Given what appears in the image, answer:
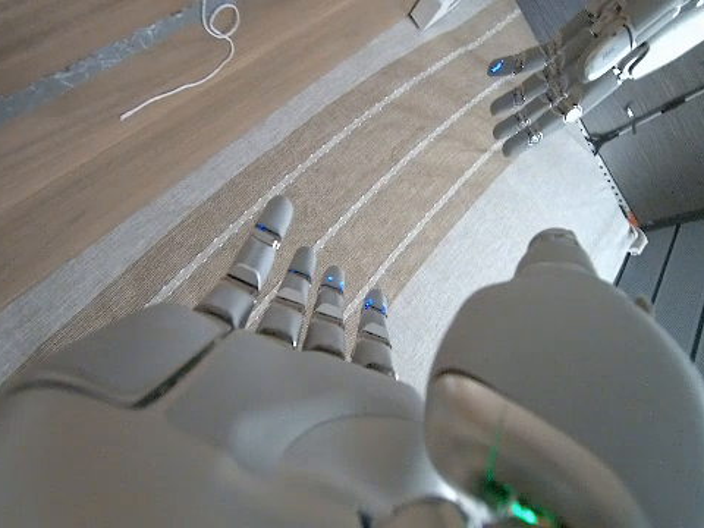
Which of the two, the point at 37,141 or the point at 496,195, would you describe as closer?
the point at 37,141

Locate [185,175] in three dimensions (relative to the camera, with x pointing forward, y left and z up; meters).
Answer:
(0.446, 0.228, 0.112)

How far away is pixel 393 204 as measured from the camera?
1.998 feet

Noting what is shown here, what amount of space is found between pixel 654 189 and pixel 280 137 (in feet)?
6.937

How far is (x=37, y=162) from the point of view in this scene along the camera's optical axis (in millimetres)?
242

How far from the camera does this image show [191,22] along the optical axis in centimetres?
25.6

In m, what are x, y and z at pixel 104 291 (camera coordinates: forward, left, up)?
(0.393, 0.302, -0.031)

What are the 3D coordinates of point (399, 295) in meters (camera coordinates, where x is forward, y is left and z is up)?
(0.580, -0.085, -0.053)

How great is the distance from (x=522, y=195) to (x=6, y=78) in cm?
83.2

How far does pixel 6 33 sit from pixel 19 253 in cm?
21.9

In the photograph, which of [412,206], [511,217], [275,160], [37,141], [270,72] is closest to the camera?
[37,141]

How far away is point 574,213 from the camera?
844mm

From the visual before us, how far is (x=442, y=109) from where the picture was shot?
0.700 m

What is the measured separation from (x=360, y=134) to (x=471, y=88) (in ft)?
1.086

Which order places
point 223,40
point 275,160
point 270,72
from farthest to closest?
point 275,160 > point 270,72 > point 223,40

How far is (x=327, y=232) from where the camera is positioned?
539 mm

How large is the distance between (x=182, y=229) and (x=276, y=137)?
0.661 feet

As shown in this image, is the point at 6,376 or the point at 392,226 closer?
the point at 6,376

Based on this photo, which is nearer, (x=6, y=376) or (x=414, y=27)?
(x=6, y=376)

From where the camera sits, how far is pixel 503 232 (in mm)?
722

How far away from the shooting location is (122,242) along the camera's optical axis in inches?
16.05

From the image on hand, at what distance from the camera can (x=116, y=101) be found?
25.8cm

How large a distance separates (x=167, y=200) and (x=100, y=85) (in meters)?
0.218
